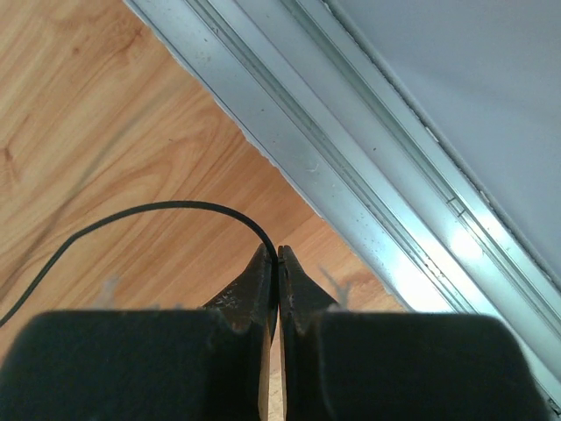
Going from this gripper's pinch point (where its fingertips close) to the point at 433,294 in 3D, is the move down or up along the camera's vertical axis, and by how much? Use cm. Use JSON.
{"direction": "down", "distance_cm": 3.0}

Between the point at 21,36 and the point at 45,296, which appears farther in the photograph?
the point at 45,296

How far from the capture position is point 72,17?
164 millimetres

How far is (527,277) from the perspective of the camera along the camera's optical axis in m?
0.217

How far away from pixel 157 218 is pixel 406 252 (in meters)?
0.139

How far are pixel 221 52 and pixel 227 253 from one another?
106mm

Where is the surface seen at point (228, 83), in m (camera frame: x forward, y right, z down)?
(0.180, -0.026, -0.066)

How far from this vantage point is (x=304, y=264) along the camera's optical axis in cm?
18.0

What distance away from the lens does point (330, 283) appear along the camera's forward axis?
0.181 meters

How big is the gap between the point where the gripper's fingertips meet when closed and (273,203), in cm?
3.4

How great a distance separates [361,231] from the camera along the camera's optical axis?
191 millimetres

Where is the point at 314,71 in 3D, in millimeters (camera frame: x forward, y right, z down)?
(197, 21, -79)

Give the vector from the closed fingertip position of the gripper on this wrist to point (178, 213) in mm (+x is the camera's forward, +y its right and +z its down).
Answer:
(30, -46, -17)

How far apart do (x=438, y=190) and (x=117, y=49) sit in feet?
0.648

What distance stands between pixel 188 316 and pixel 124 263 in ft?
0.565

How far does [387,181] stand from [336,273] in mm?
58

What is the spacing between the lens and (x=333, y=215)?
190 mm

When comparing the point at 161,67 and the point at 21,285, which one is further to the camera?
the point at 21,285

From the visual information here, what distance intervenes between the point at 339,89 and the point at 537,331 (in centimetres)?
19.6

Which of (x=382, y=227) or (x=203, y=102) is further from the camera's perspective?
(x=382, y=227)

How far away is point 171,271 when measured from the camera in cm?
18.6

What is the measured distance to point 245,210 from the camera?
177 millimetres

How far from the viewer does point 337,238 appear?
0.578 ft

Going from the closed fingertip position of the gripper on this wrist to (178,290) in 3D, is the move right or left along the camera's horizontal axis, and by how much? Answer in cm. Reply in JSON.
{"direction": "left", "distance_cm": 4.9}

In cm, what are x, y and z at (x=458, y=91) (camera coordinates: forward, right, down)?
(19.7, 10.5, -6.8)
